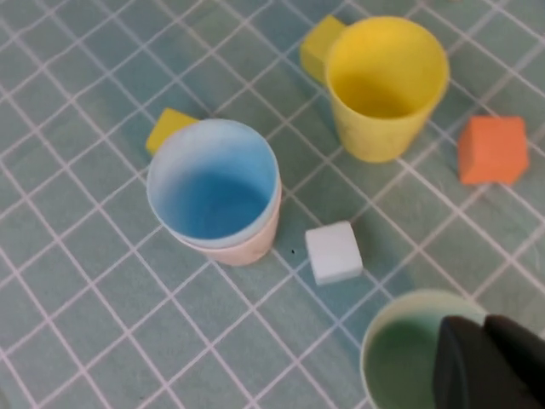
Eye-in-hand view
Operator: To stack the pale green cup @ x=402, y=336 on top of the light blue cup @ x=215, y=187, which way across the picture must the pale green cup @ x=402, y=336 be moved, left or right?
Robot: left
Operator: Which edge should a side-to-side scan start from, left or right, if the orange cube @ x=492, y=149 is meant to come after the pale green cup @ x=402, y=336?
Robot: left
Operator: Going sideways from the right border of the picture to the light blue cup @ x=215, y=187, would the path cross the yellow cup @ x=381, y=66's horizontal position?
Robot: yes
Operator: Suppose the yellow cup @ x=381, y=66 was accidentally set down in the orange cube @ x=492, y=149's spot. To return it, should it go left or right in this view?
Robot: left
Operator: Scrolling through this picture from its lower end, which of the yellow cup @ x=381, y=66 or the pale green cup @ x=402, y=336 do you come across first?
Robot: the pale green cup
